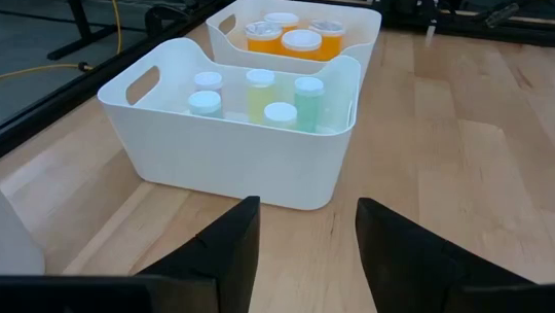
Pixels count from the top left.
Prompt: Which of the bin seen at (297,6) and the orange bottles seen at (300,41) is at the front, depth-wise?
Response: orange bottles

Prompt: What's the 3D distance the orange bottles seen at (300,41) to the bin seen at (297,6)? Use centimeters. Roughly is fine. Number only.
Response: 12

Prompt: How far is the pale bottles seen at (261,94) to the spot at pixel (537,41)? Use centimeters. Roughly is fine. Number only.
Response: 55

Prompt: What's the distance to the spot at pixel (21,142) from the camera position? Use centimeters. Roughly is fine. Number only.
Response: 32

